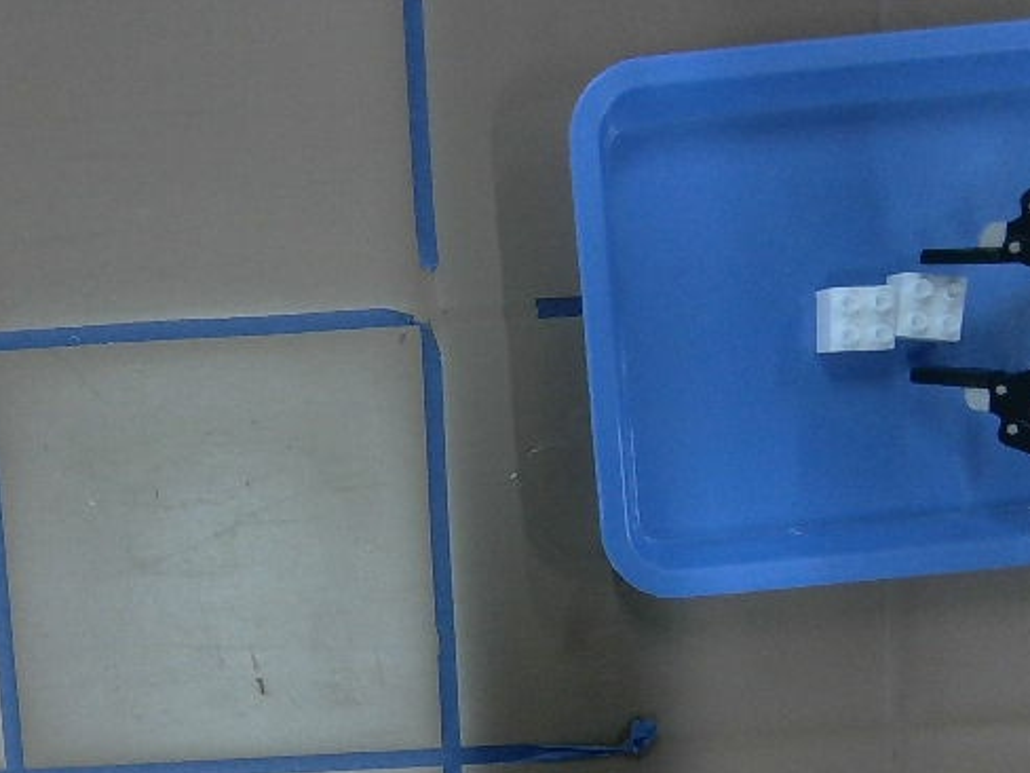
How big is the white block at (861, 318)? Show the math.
Physical span ≈ 3.8 cm
Edge pixels: (818, 320), (896, 317)
Apparent span = sqrt((896 - 818)^2 + (320 - 317)^2) = 78 px
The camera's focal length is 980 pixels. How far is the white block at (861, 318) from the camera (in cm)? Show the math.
Depth = focal length * physical span / apparent span = 980 * 3.8 / 78 = 47.7 cm
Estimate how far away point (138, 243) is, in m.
0.518
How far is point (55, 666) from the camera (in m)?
0.539
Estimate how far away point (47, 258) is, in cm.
52.0
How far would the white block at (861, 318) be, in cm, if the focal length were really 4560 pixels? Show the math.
Depth = focal length * physical span / apparent span = 4560 * 3.8 / 78 = 222.2 cm
